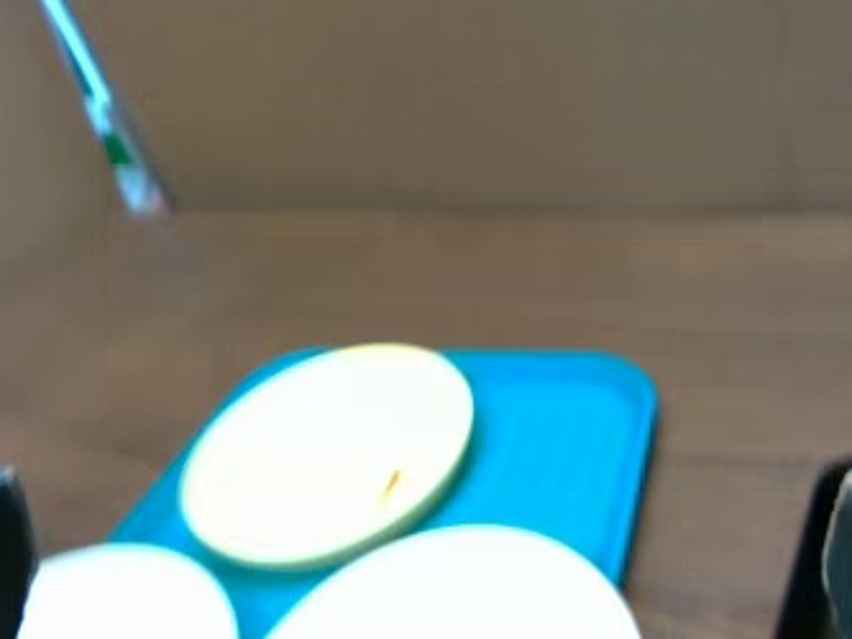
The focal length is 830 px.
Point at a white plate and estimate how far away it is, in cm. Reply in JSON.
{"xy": [323, 458], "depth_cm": 53.0}
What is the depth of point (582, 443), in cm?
47.9
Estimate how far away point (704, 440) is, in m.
0.46
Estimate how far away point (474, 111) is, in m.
0.76
